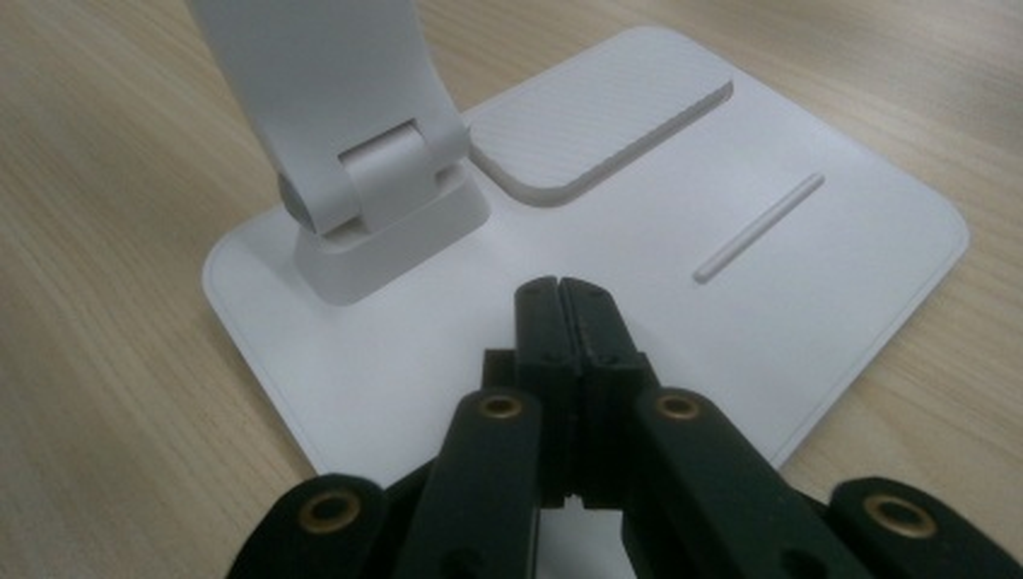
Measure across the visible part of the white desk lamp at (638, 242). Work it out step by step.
Real size ~ 19.1 cm
Endpoints: (220, 242), (966, 242)
Size in pixels = 966 - 220 = 746 px
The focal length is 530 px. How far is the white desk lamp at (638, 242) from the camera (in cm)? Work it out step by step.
Depth = focal length * real size / size in pixels = 530 * 19.1 / 746 = 13.6 cm
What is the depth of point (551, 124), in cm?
14.9
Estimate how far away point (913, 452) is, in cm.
11.8
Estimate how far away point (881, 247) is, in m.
0.14
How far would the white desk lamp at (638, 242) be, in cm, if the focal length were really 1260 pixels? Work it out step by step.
Depth = focal length * real size / size in pixels = 1260 * 19.1 / 746 = 32.3 cm
